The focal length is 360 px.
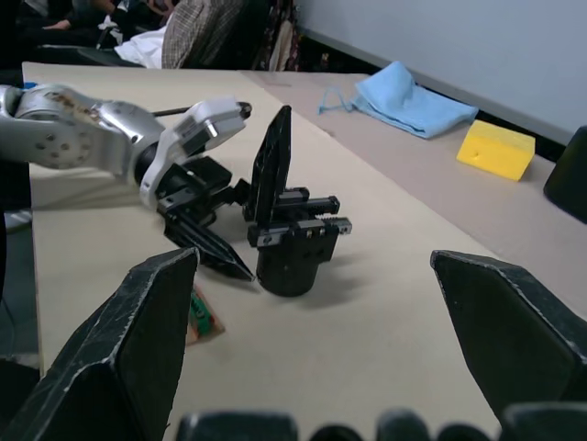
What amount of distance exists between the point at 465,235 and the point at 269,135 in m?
0.255

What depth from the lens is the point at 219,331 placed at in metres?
0.231

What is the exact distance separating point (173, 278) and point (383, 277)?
0.797 feet

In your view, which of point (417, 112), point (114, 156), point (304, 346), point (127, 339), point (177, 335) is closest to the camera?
point (127, 339)

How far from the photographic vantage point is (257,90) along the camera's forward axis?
678mm

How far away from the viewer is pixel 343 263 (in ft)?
1.005

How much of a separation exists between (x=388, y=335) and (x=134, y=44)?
137.6cm

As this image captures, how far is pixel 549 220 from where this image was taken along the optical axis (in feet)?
1.429

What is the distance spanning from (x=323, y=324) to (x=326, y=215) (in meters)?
0.140

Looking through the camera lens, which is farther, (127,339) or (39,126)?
(39,126)

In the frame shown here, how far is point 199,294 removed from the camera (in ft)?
0.819

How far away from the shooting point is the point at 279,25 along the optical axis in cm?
127.3

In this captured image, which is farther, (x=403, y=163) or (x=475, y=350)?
(x=403, y=163)

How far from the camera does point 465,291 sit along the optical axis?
0.289ft

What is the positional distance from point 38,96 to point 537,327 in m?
0.338

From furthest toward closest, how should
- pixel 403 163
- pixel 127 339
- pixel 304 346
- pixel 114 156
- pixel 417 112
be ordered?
pixel 417 112 → pixel 403 163 → pixel 114 156 → pixel 304 346 → pixel 127 339

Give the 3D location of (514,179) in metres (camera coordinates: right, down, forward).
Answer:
(0.321, -0.058, 0.527)

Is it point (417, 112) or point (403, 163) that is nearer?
point (403, 163)

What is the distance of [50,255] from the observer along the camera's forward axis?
0.845ft

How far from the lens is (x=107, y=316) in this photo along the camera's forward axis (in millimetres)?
64

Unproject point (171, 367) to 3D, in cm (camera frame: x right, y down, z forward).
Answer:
(-2.7, 3.2, 7.8)

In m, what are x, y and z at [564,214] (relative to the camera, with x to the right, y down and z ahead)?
(0.343, -0.006, 0.458)

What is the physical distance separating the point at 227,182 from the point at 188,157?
36 mm
